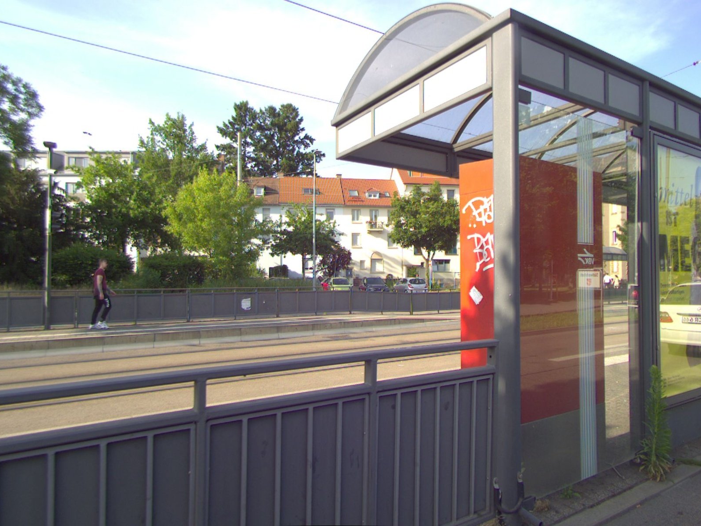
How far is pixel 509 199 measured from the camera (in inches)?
89.3

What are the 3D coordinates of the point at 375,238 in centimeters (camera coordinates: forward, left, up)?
(5476, -315, 297)

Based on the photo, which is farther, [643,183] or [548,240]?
[643,183]

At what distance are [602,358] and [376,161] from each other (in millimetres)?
4911

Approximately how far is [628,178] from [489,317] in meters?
1.59

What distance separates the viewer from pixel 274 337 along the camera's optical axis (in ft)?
34.9

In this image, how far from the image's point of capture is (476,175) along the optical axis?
9.10 feet

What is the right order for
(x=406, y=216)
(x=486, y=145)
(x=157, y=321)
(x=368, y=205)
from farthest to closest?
(x=368, y=205), (x=406, y=216), (x=157, y=321), (x=486, y=145)

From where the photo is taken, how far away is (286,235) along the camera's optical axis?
103ft

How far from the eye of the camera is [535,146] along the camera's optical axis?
355cm

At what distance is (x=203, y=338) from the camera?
10.1 m

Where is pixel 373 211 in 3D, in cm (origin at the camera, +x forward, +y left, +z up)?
(5525, -295, 638)

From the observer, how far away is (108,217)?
25516 millimetres

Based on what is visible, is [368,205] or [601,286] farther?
[368,205]

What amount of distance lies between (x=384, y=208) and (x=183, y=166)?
25625 mm

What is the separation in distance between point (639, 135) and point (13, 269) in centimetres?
2643

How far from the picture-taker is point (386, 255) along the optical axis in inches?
2159

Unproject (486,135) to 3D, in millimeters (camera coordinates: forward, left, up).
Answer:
(2328, -726, 652)

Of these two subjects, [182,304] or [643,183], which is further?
[182,304]

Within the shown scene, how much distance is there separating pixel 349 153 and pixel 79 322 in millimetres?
11024

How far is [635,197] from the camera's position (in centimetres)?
301

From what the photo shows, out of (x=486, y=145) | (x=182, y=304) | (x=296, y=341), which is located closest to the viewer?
(x=486, y=145)

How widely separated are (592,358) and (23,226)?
2469 cm
